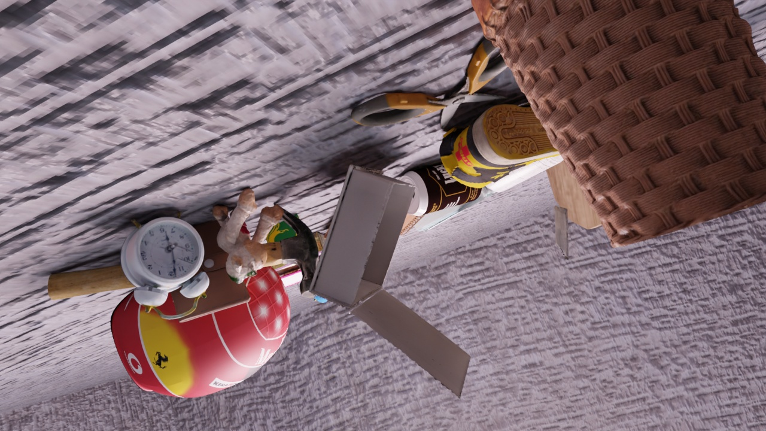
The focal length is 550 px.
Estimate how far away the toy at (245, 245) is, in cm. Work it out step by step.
Edges: (243, 190), (243, 281)
Real size ~ 11.1 cm
Apparent size = 281 - 190 = 91 px
Depth = focal length * real size / apparent size = 550 * 11.1 / 91 = 67.1 cm
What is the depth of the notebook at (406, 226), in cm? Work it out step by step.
Edges: (324, 236), (420, 218)
Real size ~ 17.7 cm
Apparent size = sqrt((420 - 324)**2 + (236 - 218)**2) = 98 px
Depth = focal length * real size / apparent size = 550 * 17.7 / 98 = 99.3 cm
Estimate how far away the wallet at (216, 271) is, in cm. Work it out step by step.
Edges: (195, 224), (222, 309)
Real size ~ 11.1 cm
Apparent size = sqrt((222 - 195)**2 + (309 - 224)**2) = 89 px
Depth = focal length * real size / apparent size = 550 * 11.1 / 89 = 68.6 cm
